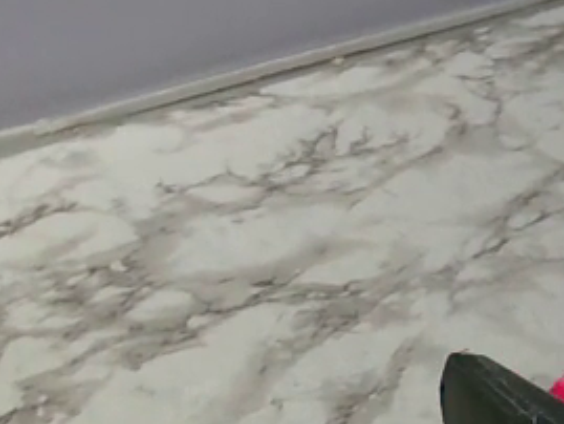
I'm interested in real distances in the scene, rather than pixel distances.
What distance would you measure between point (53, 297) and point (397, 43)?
0.390 metres

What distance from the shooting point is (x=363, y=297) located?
1.757ft

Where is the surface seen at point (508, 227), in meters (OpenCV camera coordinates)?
(0.157, 0.012, 0.582)

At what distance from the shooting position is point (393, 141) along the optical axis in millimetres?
647

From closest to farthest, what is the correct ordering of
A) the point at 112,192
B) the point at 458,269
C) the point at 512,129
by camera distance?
the point at 458,269
the point at 112,192
the point at 512,129

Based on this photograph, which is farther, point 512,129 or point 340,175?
point 512,129

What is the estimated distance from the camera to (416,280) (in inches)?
21.52

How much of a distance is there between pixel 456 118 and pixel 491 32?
13.2 cm

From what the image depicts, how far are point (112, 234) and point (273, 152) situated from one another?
143 mm

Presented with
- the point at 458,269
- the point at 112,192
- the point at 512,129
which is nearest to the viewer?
the point at 458,269

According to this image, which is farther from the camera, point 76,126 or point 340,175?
point 76,126

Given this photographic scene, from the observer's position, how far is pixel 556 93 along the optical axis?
693mm

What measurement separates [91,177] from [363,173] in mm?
204

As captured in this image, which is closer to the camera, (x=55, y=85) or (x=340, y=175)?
(x=340, y=175)

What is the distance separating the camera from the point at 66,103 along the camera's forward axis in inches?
26.72

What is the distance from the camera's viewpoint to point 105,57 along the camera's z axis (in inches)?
26.30

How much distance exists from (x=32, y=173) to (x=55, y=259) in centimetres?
9.4

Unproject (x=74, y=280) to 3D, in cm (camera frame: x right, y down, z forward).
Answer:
(-13.9, 4.6, 54.3)

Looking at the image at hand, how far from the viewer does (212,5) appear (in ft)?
2.232

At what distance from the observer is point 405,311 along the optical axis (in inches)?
20.75

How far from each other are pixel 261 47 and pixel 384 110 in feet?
0.425

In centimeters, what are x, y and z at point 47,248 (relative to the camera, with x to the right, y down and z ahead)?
(-16.3, 2.6, 56.3)

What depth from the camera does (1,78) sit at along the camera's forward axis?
64.0cm
